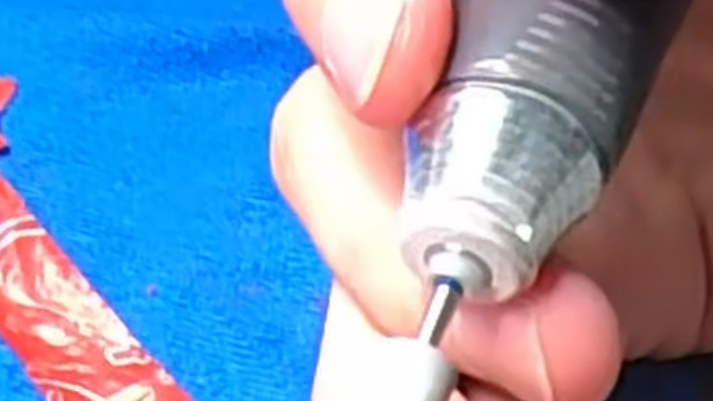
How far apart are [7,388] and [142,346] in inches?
0.81

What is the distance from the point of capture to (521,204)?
4.32 inches

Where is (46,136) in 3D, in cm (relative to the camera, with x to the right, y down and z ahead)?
(-5.3, -1.1, 21.7)

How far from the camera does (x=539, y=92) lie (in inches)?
4.42

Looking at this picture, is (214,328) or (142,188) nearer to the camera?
(214,328)

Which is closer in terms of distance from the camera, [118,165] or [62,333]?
[62,333]

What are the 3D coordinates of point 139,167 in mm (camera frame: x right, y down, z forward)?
(-37, -6, 213)

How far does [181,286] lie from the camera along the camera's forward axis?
0.643 feet

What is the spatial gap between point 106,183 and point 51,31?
0.036 m

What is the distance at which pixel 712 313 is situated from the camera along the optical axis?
0.176 m

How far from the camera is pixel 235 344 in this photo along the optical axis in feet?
0.616

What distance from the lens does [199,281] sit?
0.196 metres

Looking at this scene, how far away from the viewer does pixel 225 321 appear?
0.625ft

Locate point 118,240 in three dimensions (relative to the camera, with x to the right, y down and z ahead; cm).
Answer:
(-3.8, 0.6, 20.3)

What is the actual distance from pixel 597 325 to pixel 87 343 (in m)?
0.094

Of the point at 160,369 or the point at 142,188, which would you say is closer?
the point at 160,369

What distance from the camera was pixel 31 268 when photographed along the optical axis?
0.632ft

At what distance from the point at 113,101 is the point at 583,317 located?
12.8cm

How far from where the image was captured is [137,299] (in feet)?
0.636
